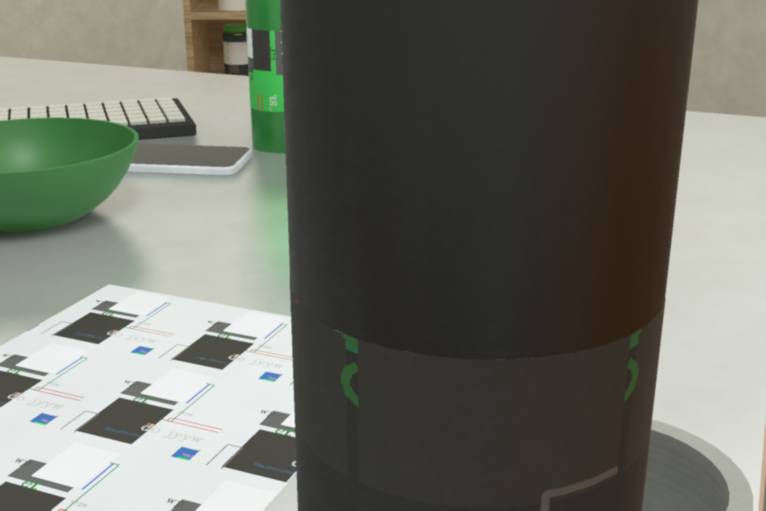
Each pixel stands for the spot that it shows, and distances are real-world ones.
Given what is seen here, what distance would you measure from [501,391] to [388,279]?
0.03 meters

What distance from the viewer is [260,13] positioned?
897 mm

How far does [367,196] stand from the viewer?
0.19 metres

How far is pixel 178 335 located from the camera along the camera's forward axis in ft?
1.85

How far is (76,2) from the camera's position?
3.27 m

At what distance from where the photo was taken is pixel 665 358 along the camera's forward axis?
538 mm

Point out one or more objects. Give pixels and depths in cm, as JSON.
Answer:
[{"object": "phone", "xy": [189, 159], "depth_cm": 88.9}]

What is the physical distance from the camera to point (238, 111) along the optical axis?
111.1 centimetres

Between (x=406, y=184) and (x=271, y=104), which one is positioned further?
(x=271, y=104)

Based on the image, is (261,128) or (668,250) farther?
(261,128)

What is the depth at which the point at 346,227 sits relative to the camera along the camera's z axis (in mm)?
196

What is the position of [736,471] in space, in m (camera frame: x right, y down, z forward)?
(0.125, 0.076, 0.349)

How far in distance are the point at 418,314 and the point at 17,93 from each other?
112.4 cm

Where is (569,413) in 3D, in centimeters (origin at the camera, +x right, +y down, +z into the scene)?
(3.8, 3.2, 20.2)

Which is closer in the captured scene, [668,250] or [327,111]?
[327,111]

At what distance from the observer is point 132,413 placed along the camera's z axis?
0.48 meters

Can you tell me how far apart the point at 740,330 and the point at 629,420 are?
387 millimetres

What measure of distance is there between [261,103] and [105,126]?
0.17 metres
